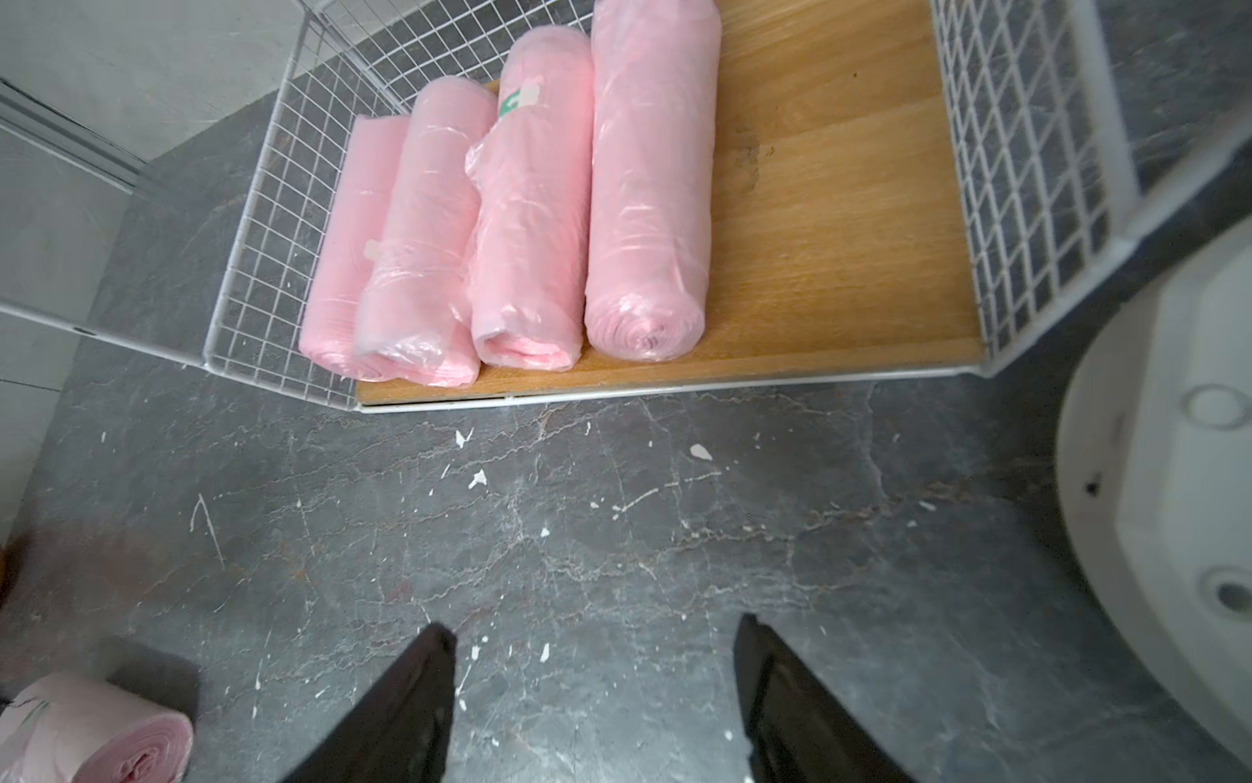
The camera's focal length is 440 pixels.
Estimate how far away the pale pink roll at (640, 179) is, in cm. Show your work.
Real size: about 4.2 cm
Edge pixels: (593, 178), (711, 181)
Apparent size = sqrt((711 - 593)^2 + (181 - 178)^2) = 118 px
Depth = focal length * real size / apparent size = 440 * 4.2 / 118 = 15.7 cm
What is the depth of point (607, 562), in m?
0.18
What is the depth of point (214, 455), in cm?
32.5
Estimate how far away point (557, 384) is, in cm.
19.7
